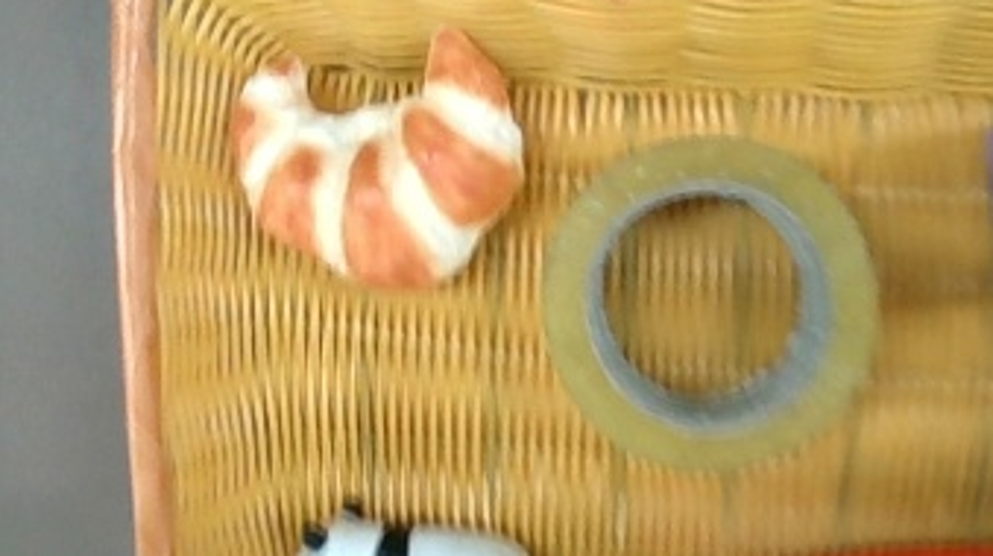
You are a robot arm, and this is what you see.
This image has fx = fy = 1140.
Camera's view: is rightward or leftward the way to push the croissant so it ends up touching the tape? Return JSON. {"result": "rightward"}
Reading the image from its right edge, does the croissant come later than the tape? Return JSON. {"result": "yes"}
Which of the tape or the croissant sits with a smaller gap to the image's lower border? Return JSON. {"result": "the tape"}
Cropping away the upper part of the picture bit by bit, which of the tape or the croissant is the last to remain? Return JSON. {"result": "the tape"}
